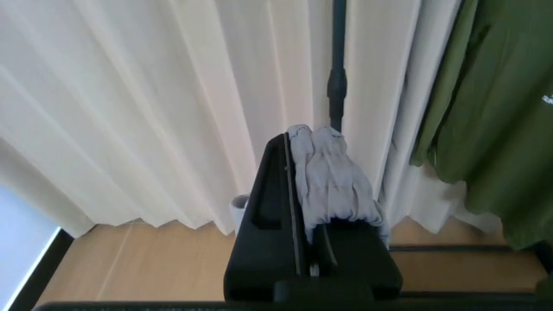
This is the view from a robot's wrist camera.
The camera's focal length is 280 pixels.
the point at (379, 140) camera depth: 0.766 m
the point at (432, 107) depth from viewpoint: 0.684 m
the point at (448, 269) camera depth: 1.006 m
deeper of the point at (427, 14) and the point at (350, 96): The point at (350, 96)
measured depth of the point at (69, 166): 1.052 m
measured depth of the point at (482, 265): 0.997 m
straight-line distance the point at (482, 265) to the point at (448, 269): 0.121 m
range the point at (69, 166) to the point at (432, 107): 1.220 m
